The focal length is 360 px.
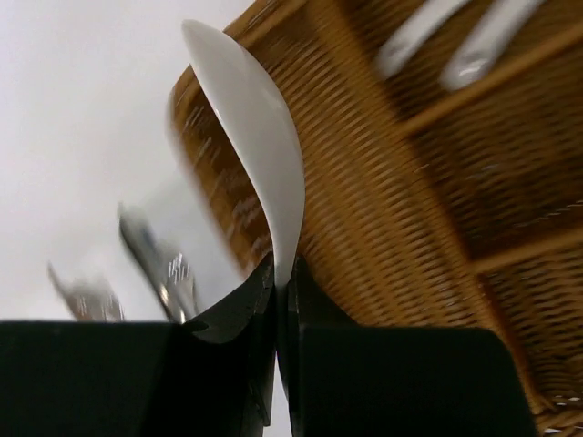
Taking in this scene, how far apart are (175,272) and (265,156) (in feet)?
0.904

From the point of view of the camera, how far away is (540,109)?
20.6 centimetres

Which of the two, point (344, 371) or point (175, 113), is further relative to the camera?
point (175, 113)

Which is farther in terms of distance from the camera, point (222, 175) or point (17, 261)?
point (17, 261)

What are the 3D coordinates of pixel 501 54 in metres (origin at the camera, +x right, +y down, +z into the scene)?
(0.118, -0.095, 0.207)

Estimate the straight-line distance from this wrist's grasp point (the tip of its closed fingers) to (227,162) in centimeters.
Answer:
12.8

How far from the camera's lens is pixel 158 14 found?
0.970ft

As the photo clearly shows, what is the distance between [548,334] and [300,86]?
23.5 cm

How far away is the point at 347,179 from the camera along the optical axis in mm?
257

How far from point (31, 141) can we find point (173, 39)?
22.3 centimetres

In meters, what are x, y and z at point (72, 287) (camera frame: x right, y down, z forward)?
(-0.267, 0.084, 0.417)

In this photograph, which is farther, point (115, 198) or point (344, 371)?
point (115, 198)

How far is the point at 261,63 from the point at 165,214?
174 millimetres

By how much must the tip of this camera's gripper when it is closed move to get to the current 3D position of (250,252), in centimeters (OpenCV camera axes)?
(-2.7, 0.6, 9.1)

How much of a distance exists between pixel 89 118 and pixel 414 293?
34.1cm

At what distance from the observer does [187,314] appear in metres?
0.354

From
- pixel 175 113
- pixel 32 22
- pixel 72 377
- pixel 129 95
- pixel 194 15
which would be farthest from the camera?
pixel 32 22

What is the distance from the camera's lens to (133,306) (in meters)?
0.383

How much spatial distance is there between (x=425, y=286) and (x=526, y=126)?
0.120 m

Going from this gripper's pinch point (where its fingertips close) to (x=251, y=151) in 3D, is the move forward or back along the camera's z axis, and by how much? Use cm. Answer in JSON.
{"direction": "back", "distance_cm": 4.3}

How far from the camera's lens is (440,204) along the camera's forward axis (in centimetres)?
23.6

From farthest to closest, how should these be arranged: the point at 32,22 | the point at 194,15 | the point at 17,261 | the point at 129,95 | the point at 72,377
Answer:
1. the point at 17,261
2. the point at 32,22
3. the point at 129,95
4. the point at 194,15
5. the point at 72,377

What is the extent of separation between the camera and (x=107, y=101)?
337 mm

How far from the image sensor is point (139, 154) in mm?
335

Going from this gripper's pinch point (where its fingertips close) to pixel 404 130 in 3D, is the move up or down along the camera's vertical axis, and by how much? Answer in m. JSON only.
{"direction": "up", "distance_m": 0.064}

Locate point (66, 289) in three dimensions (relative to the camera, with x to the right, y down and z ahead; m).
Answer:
(-0.277, 0.087, 0.422)

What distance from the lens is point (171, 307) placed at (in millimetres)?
360
